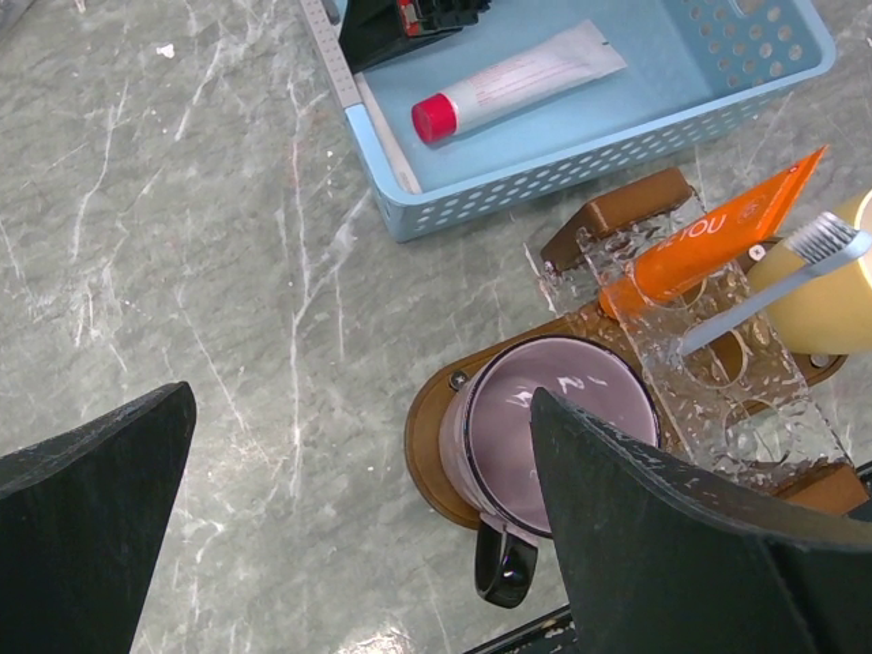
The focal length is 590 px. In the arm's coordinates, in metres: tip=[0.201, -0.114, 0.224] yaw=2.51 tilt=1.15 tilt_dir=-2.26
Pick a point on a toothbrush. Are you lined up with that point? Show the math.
Toothbrush: at (775, 290)
Going straight down, the gripper lands at: (335, 450)
Offset right in the image ≈ 0.163 m
Offset up in the image ≈ 0.053 m
Image right, in the arm's axes = (cos(yaw), sin(yaw)) = (cos(2.51), sin(2.51)) = (-0.807, 0.590)
Image up, in the arm's axes = (-sin(yaw), cos(yaw)) = (-0.590, -0.807)
Move = offset right × image right + offset up × image up = 0.163 × (-0.807, 0.590) + 0.053 × (-0.590, -0.807) = (-0.163, 0.053) m
New position = tip + move = (0.201, -0.114) + (-0.163, 0.053) = (0.038, -0.061) m
Distance to move = √((-0.163)² + 0.053²) = 0.171 m
Lined up (within 0.02 m)? 0.171 ≥ 0.02, so no
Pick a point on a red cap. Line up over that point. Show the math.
Red cap: at (435, 119)
Going straight down, the gripper lands at: (335, 450)
Offset right in the image ≈ 0.058 m
Offset up in the image ≈ 0.211 m
Image right, in the arm's axes = (cos(yaw), sin(yaw)) = (cos(2.51), sin(2.51)) = (-0.807, 0.590)
Image up, in the arm's axes = (-sin(yaw), cos(yaw)) = (-0.590, -0.807)
Move = offset right × image right + offset up × image up = 0.058 × (-0.807, 0.590) + 0.211 × (-0.590, -0.807) = (-0.171, -0.136) m
New position = tip + move = (0.201, -0.114) + (-0.171, -0.136) = (0.030, -0.250) m
Distance to move = √((-0.171)² + (-0.136)²) = 0.218 m
Already lined up (within 0.02 m)? 0.218 ≥ 0.02, so no
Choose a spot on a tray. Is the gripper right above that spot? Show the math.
Tray: at (424, 431)
Going straight down, the gripper lands at: (335, 450)
Offset right in the image ≈ 0.050 m
Offset up in the image ≈ 0.010 m
Image right, in the arm's axes = (cos(yaw), sin(yaw)) = (cos(2.51), sin(2.51)) = (-0.807, 0.590)
Image up, in the arm's axes = (-sin(yaw), cos(yaw)) = (-0.590, -0.807)
Move = offset right × image right + offset up × image up = 0.050 × (-0.807, 0.590) + 0.010 × (-0.590, -0.807) = (-0.046, 0.021) m
New position = tip + move = (0.201, -0.114) + (-0.046, 0.021) = (0.155, -0.093) m
Distance to move = √((-0.046)² + 0.021²) = 0.051 m
Lined up (within 0.02 m)? 0.051 ≥ 0.02, so no
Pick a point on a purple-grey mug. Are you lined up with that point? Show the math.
Purple-grey mug: at (571, 375)
Going straight down, the gripper lands at: (335, 450)
Offset right in the image ≈ 0.114 m
Offset up in the image ≈ 0.034 m
Image right, in the arm's axes = (cos(yaw), sin(yaw)) = (cos(2.51), sin(2.51)) = (-0.807, 0.590)
Image up, in the arm's axes = (-sin(yaw), cos(yaw)) = (-0.590, -0.807)
Move = offset right × image right + offset up × image up = 0.114 × (-0.807, 0.590) + 0.034 × (-0.590, -0.807) = (-0.112, 0.040) m
New position = tip + move = (0.201, -0.114) + (-0.112, 0.040) = (0.089, -0.074) m
Distance to move = √((-0.112)² + 0.040²) = 0.119 m
Lined up (within 0.02 m)? 0.119 ≥ 0.02, so no
